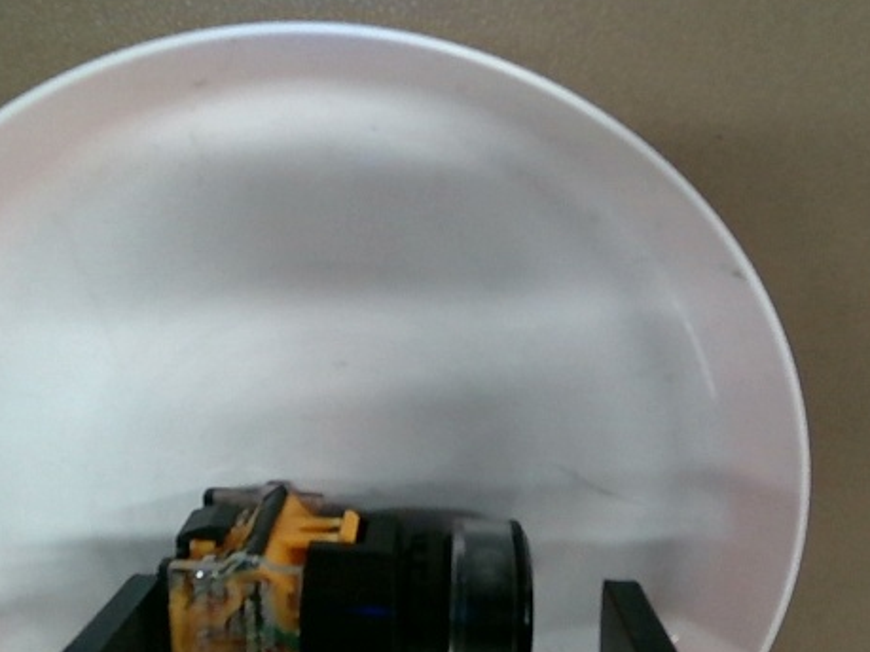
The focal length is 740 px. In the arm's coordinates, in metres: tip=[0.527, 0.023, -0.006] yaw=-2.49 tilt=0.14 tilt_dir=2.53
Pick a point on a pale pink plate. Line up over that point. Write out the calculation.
Pale pink plate: at (304, 253)
Going straight down, the gripper lands at: (392, 597)
Error right in the picture ≈ -0.015 m
Error up in the picture ≈ 0.078 m
Picture right, in the arm's axes = (cos(yaw), sin(yaw)) = (cos(-2.49), sin(-2.49)) = (-0.795, -0.606)
Picture up, in the arm's axes = (-sin(yaw), cos(yaw)) = (0.606, -0.795)
Move = error right × picture right + error up × picture up = -0.015 × (-0.795, -0.606) + 0.078 × (0.606, -0.795) = (0.059, -0.053) m
New position = tip + move = (0.527, 0.023) + (0.059, -0.053) = (0.586, -0.030) m
Distance to move = √(0.059² + (-0.053)²) = 0.079 m
Lined up already (within 0.02 m)? 0.079 ≥ 0.02, so no
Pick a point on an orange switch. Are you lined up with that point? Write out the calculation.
Orange switch: at (285, 603)
Going straight down, the gripper lands at: (392, 597)
Error right in the picture ≈ -0.018 m
Error up in the picture ≈ 0.019 m
Picture right, in the arm's axes = (cos(yaw), sin(yaw)) = (cos(-2.49), sin(-2.49)) = (-0.795, -0.606)
Picture up, in the arm's axes = (-sin(yaw), cos(yaw)) = (0.606, -0.795)
Move = error right × picture right + error up × picture up = -0.018 × (-0.795, -0.606) + 0.019 × (0.606, -0.795) = (0.026, -0.004) m
New position = tip + move = (0.527, 0.023) + (0.026, -0.004) = (0.553, 0.019) m
Distance to move = √(0.026² + (-0.004)²) = 0.026 m
Lined up (within 0.02 m)? 0.026 ≥ 0.02, so no
